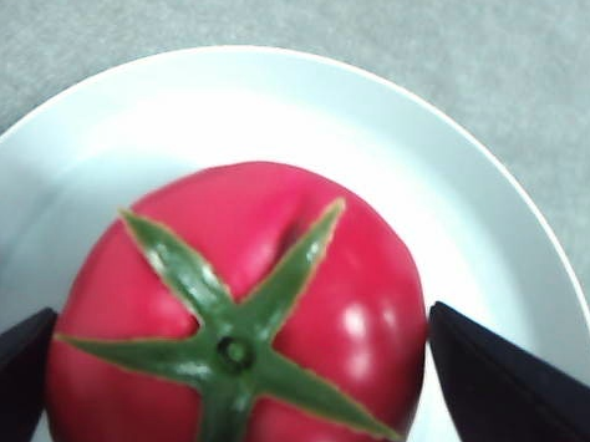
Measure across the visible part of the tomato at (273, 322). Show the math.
Physical size ≈ 6.9 cm
Opposite edges: (57, 322), (425, 322)
Size in the image = 425 − 57 = 368 px
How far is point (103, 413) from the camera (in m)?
0.094
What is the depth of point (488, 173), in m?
0.180
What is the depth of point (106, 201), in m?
0.171
